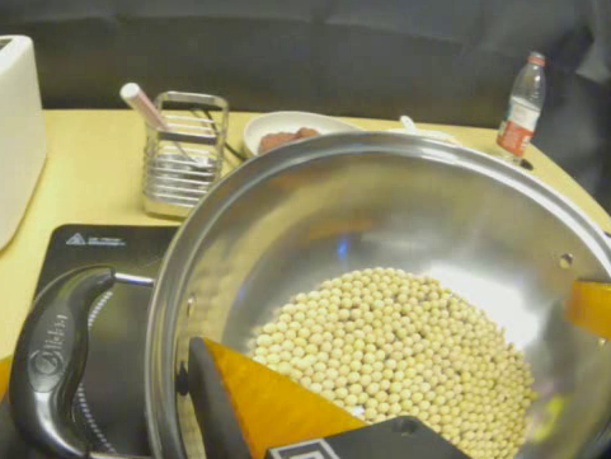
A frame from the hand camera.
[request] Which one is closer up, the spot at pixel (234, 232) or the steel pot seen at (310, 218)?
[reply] The spot at pixel (234, 232)
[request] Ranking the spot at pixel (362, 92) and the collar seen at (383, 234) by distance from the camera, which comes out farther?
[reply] The camera can't see the collar from here.
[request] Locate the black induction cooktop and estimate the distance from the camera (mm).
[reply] (95, 243), 280 mm
